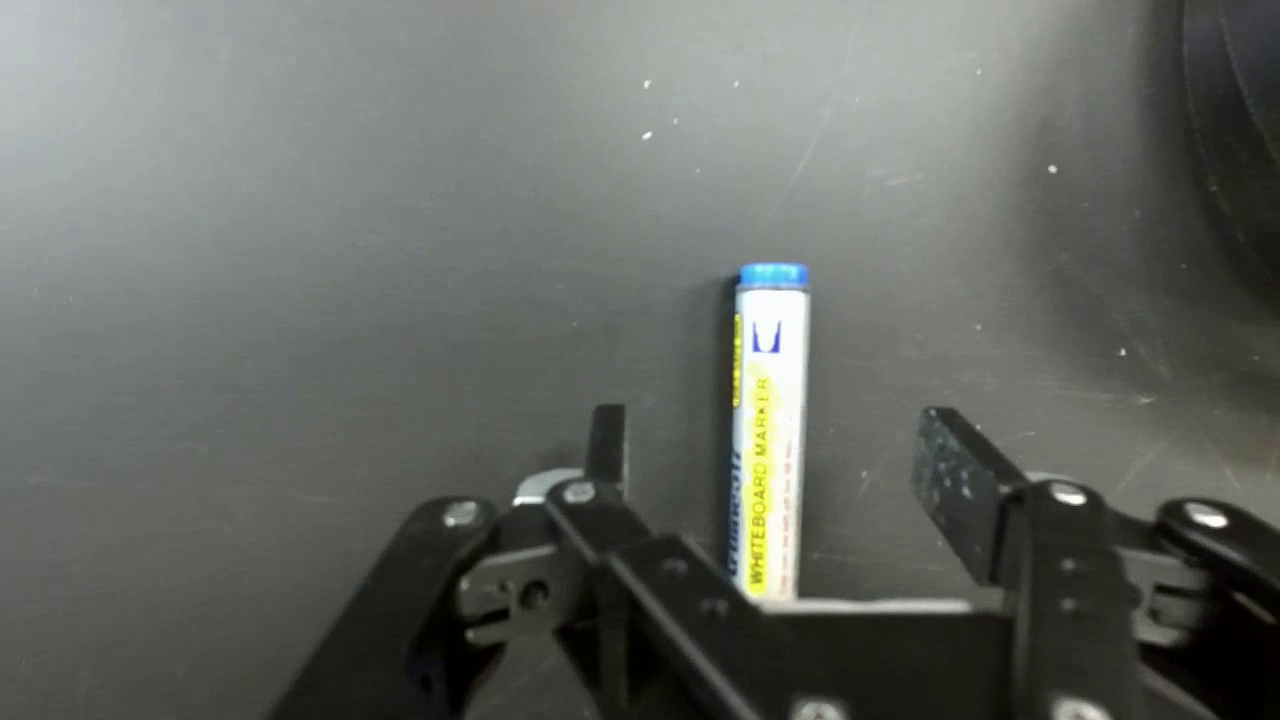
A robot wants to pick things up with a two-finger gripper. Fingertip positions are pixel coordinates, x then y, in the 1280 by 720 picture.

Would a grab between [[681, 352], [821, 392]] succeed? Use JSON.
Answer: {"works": true}

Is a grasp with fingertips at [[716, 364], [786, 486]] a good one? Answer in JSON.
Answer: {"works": false, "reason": "too_narrow"}

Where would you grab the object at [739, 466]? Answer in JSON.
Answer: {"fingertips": [[681, 428], [819, 424]]}

